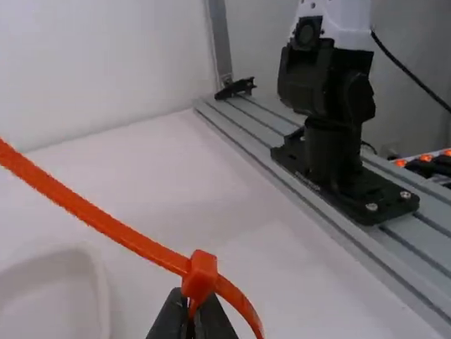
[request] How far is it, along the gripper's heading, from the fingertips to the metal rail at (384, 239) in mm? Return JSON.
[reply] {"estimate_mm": 183}
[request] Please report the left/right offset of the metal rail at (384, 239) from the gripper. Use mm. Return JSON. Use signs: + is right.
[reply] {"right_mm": 184}
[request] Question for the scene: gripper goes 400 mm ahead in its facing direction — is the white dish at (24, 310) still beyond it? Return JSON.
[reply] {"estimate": false}
